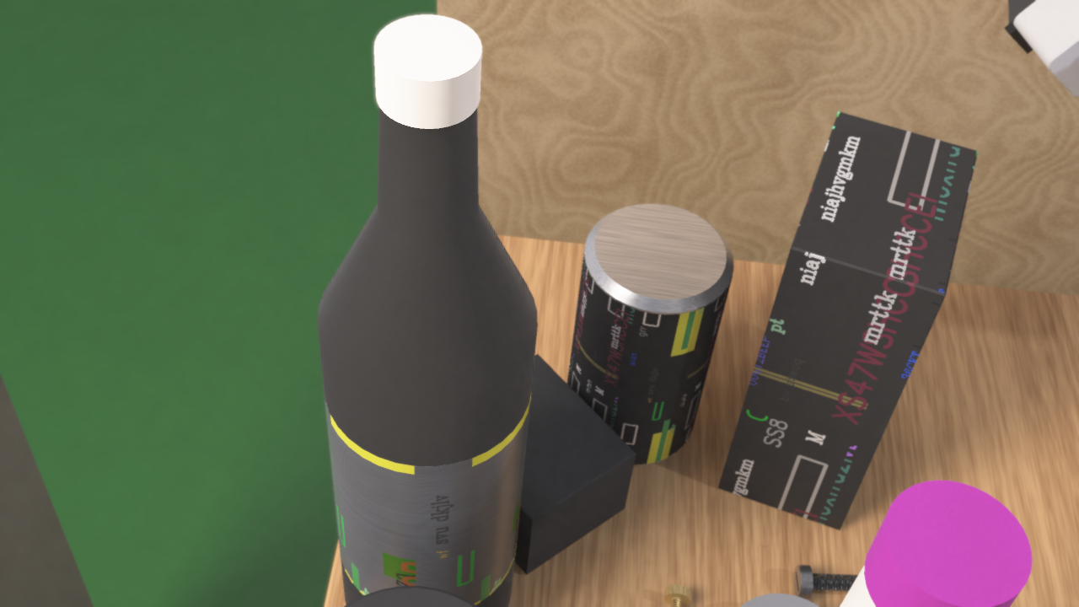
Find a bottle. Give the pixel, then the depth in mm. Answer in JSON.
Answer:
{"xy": [427, 343], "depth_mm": 412}

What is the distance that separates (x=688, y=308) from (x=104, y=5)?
1.667m

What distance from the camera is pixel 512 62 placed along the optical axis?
2.957 ft

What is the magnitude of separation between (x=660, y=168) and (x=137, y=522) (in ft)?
2.461

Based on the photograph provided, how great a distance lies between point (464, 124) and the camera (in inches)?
14.56

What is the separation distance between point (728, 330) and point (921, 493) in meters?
0.428

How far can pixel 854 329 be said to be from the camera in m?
0.521

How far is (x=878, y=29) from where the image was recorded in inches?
33.68

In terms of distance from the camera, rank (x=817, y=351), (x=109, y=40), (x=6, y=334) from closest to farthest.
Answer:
(x=817, y=351), (x=6, y=334), (x=109, y=40)

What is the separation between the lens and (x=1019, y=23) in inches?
25.61

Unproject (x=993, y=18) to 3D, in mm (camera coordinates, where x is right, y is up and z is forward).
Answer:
(296, 186, 842)

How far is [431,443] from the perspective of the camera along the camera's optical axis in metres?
0.438

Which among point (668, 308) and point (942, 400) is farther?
point (942, 400)

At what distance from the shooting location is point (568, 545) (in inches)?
23.65

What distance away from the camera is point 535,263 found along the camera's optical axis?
72.2cm

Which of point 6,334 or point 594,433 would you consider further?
point 6,334

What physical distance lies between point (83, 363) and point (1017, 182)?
1070 mm

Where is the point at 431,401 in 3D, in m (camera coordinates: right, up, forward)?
(-0.035, -0.032, 0.421)

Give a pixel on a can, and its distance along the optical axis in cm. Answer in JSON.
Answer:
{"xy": [649, 323], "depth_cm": 55.1}
